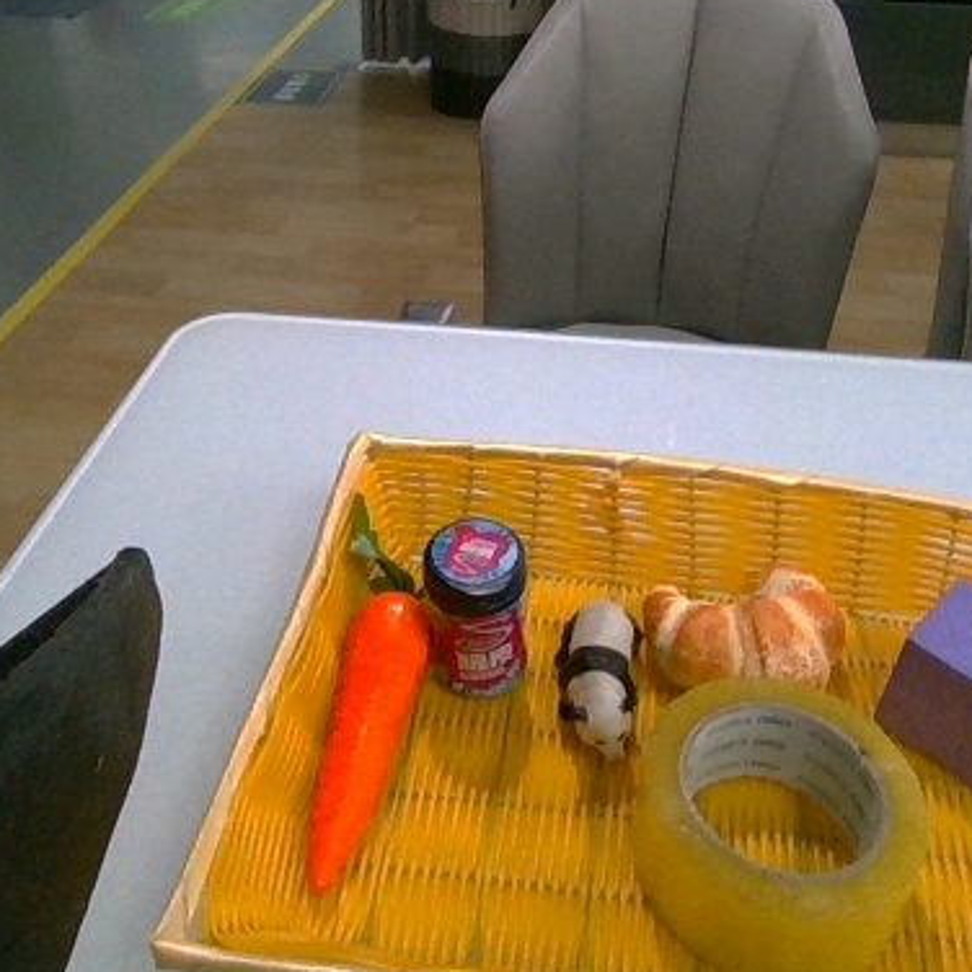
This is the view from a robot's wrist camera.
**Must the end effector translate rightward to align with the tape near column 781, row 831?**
yep

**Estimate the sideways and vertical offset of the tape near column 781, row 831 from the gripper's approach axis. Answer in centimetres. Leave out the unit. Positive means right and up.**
12.8, -32.4

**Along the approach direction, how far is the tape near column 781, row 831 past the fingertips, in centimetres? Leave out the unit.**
20.9

